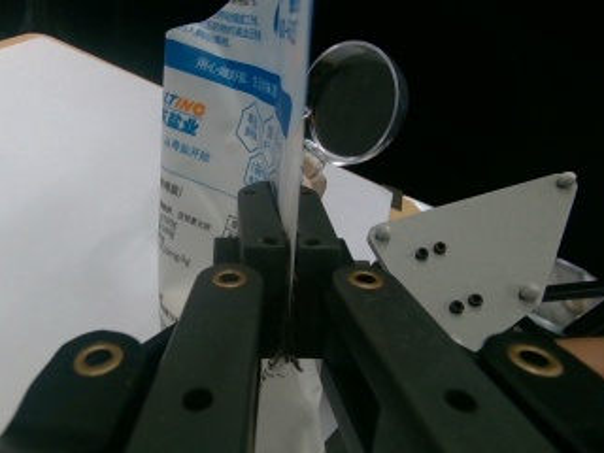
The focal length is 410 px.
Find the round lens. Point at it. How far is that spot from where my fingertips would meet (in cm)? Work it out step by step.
Where the fingertips would meet: at (283, 234), depth ≈ 11.2 cm
Round lens: at (352, 99), depth ≈ 28.1 cm
Ahead = object depth - fingertip depth = 28.1 - 11.2 = 16.9 cm
Right of the fingertips ≈ 6.2 cm
Down from the fingertips ≈ -9.0 cm
Straight-line distance = sqrt(ahead^2 + right^2 + down^2) = sqrt(16.9^2 + 6.2^2 + (-9.0)^2) = 20.1 cm
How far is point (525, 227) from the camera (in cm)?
15.1
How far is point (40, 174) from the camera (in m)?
0.358
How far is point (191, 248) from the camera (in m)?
0.168
